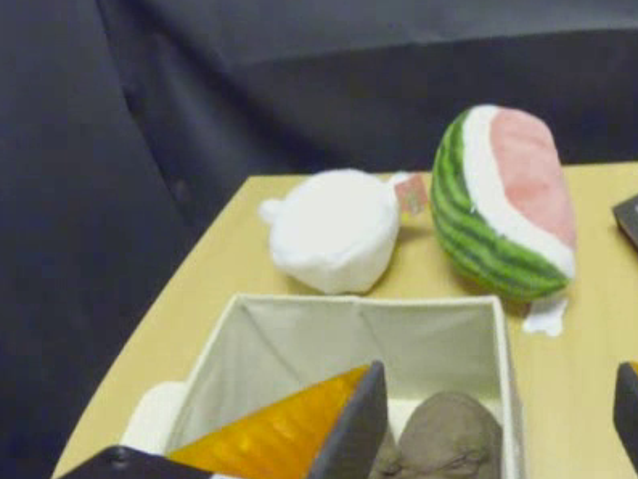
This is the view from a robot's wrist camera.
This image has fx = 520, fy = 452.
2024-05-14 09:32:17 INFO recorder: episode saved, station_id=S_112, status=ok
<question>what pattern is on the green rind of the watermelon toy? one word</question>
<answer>Stripes</answer>
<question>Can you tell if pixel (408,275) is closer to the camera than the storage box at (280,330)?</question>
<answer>no</answer>
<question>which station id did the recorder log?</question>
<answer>The logged station id is S_112.</answer>
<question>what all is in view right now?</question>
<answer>A fabric bin with a brown rounded item in it, a round white plush, a watermelon plush, parts of the gripper with orange pads, a table and a dark curtain.</answer>
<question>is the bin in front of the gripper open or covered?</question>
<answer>The bin is open at the top.</answer>
